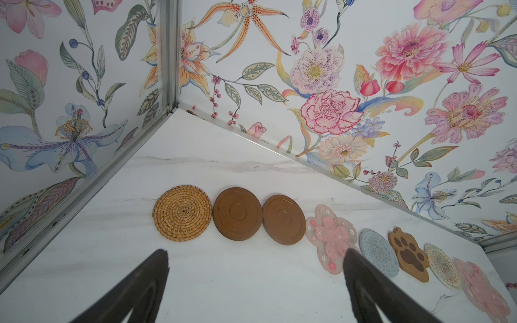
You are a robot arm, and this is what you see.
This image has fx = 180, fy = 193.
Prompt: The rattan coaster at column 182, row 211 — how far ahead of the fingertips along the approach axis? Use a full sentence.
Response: The along-axis distance from the fingertips to the rattan coaster at column 182, row 211 works out to 21.3 cm.

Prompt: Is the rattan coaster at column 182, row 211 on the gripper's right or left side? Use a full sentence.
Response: For alignment with the rattan coaster at column 182, row 211, the direction of travel is left.

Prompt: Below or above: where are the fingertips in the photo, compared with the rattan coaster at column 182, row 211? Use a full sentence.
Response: In the photo, the fingertips are below the rattan coaster at column 182, row 211.

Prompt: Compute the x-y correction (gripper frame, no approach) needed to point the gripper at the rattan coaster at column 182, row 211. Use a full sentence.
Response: To line the gripper up with the rattan coaster at column 182, row 211 in its own frame, it should move 14.0 cm left and 16.0 cm down.

